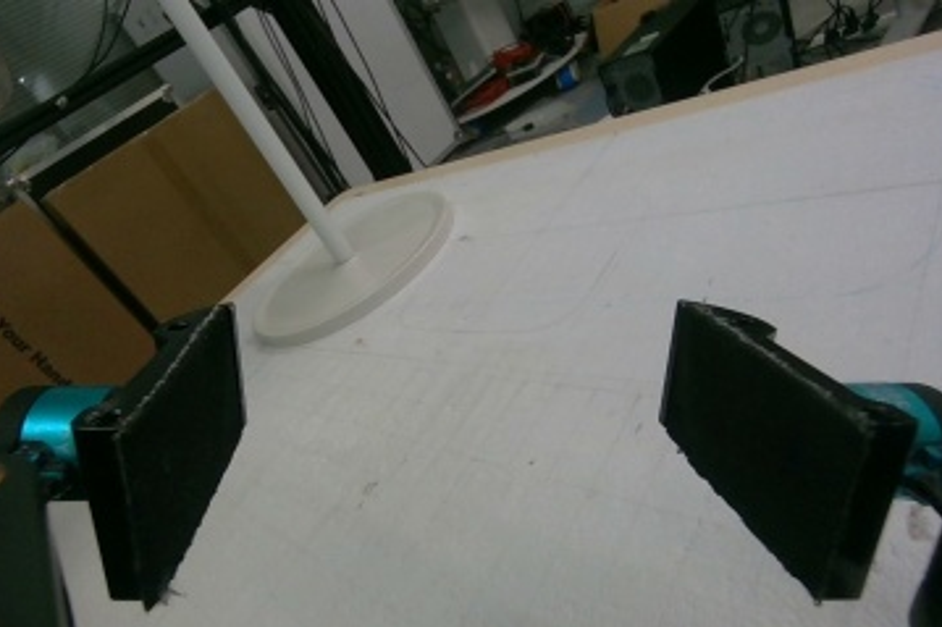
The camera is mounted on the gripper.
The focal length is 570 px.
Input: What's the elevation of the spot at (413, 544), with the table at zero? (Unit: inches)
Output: 0.0
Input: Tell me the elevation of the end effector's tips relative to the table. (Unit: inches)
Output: 4.6
